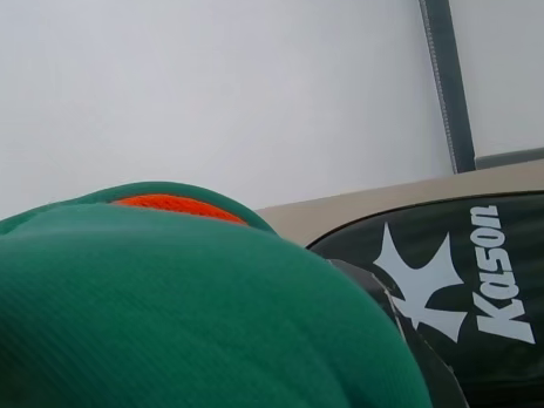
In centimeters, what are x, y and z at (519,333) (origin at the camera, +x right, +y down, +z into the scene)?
(15.4, 8.0, 28.5)

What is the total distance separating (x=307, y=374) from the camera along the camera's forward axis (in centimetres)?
5.7

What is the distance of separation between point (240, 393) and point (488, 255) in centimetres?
35.7

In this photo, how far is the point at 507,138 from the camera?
70.0 centimetres

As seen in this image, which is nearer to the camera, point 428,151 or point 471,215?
point 471,215

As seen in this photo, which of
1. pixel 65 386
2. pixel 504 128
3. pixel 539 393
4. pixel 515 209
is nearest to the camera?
pixel 65 386

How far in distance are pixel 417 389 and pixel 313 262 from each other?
2.2 cm

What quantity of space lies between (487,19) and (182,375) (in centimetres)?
71.9

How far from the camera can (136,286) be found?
0.057m

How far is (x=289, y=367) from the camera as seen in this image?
5.6cm

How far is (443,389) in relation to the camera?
67 millimetres

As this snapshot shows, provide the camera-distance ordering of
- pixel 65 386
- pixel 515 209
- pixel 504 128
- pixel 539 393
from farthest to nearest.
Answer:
1. pixel 504 128
2. pixel 515 209
3. pixel 539 393
4. pixel 65 386

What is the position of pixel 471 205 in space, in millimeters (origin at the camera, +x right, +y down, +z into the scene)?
(185, 2, 434)

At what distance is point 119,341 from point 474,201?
44.0 centimetres

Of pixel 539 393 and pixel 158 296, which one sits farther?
pixel 539 393

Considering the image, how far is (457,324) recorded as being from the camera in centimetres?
31.1

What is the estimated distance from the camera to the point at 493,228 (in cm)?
39.0

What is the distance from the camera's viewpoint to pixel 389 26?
0.697 meters

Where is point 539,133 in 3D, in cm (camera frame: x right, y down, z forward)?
(38.8, -10.2, 68.4)

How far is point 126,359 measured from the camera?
5.0 cm

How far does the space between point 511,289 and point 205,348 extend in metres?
0.322

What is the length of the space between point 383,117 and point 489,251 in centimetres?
42.2

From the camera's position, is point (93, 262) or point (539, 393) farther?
point (539, 393)
